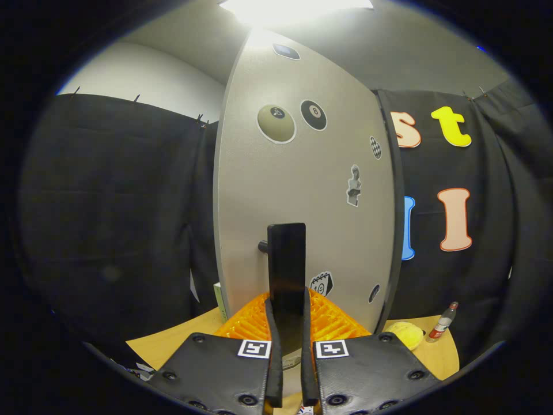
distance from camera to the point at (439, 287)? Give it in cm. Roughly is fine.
48
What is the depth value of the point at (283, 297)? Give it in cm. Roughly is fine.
12
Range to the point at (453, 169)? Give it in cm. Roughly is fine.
48
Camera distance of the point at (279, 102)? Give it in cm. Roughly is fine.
16
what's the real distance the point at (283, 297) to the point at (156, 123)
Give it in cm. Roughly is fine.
116
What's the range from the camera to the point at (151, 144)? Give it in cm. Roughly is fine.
80
